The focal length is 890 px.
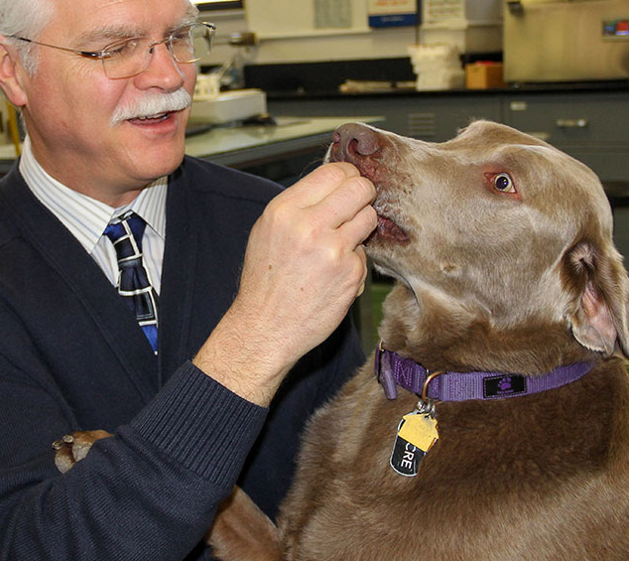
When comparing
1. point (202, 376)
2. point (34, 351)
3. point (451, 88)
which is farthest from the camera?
point (451, 88)

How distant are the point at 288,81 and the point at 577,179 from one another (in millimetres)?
4910

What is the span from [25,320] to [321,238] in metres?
0.47

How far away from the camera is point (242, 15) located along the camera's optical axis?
6.33 m

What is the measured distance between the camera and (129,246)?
54.7 inches

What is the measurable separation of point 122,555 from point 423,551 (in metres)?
0.41

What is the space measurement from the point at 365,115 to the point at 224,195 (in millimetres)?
4004

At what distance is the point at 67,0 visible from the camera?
50.3 inches

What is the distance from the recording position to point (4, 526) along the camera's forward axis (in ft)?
3.45

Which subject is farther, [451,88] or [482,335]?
[451,88]

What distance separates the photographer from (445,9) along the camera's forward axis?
5490mm

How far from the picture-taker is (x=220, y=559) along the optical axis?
1.29m

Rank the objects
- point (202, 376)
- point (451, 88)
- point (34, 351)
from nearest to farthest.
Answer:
point (202, 376)
point (34, 351)
point (451, 88)

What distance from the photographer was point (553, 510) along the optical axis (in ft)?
3.90

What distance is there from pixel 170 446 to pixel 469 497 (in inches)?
17.8

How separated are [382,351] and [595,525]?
40cm

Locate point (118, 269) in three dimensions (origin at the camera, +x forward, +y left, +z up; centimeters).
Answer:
(138, 30, 2)

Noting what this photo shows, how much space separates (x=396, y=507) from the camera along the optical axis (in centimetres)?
123

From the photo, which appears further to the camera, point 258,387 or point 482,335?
point 482,335

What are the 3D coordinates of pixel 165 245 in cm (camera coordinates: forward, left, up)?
(138, 23, 5)

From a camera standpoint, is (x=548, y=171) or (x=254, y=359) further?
(x=548, y=171)

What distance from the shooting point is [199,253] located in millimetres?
1394

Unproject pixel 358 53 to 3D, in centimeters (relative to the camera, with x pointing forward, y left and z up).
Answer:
(588, -29, 150)
